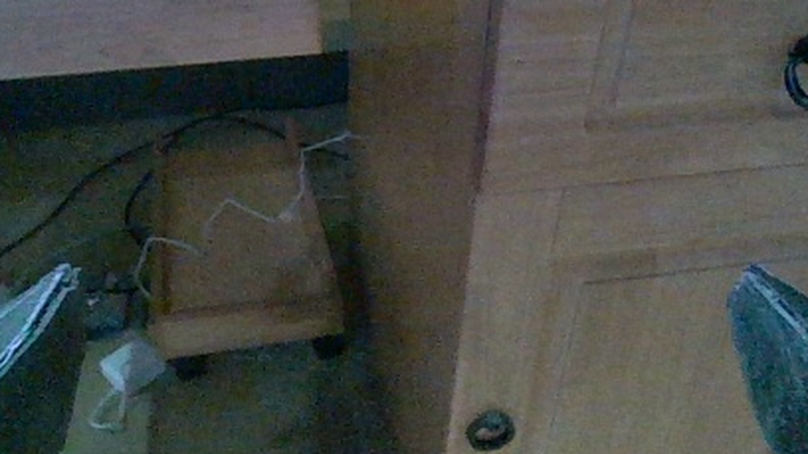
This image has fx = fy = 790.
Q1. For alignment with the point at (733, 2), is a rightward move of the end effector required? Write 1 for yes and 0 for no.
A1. 1

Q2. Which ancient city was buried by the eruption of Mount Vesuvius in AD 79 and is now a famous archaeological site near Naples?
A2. Pompeii

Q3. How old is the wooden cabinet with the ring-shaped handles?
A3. I can't tell the cabinet's age from the photo.

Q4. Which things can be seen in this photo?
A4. There is wooden furniture with panelled fronts and dark ring-shaped handles, a low wooden stand with dark feet, black and white cords, a small white object on the floor, and two gripper fingers at the edges.

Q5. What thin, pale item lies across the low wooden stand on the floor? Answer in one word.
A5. Cord

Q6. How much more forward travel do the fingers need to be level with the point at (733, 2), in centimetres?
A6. 34.9 centimeters

